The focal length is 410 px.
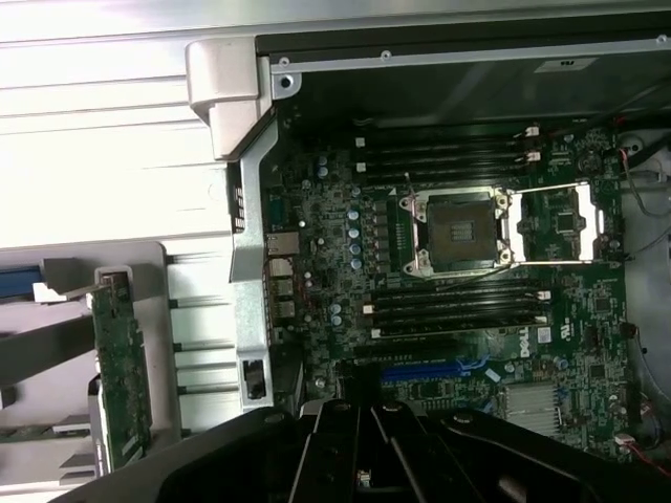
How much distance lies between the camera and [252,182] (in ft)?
0.711

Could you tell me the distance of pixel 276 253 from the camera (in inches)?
12.68

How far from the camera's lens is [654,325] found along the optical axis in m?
0.372

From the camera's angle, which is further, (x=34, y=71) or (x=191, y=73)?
(x=34, y=71)

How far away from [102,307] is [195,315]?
0.090m

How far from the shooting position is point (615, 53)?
212 millimetres

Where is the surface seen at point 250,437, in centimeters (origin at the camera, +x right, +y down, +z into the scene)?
(-1.9, 4.1, 9.2)

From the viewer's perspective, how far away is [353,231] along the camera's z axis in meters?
0.343

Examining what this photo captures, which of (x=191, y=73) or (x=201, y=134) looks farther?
(x=201, y=134)

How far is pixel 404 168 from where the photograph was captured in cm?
34.8

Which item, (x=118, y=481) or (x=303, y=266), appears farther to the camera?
(x=303, y=266)

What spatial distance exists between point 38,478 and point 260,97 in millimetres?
397

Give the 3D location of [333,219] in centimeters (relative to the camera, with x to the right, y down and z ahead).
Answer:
(0.0, -3.1, 35.1)

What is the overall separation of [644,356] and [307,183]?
34.1 centimetres

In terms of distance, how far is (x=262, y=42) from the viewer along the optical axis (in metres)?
0.198

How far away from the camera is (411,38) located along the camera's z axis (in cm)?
20.1

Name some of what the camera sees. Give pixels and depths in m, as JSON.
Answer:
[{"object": "gpu", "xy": [117, 366], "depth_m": 0.306}]

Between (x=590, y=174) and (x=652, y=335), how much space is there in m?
0.160
